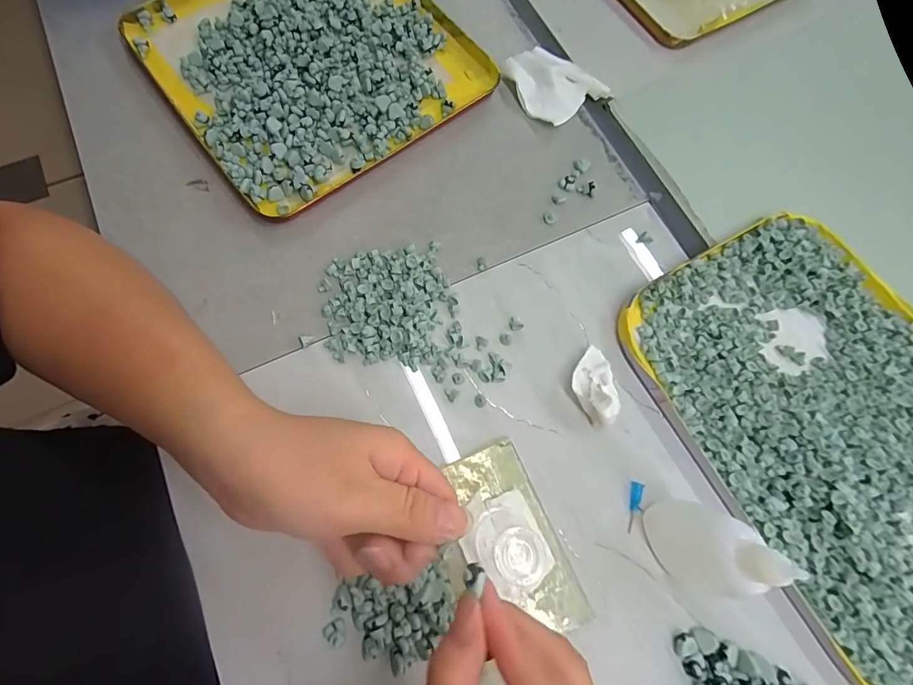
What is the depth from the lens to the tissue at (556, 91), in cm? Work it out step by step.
Opposite edges: (530, 117), (599, 80)
Real span across the view ≈ 6.9 cm
Span in the image = √((599 - 530)² + (117 - 80)²) = 78 px
Focal length ≈ 450 px
Depth = focal length × real span / span in the image = 450 × 6.9 / 78 = 39.8 cm
